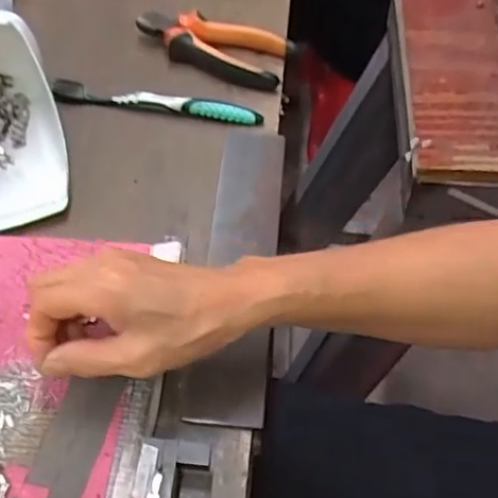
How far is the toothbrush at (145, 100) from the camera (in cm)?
54.4
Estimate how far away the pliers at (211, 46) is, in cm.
58.1
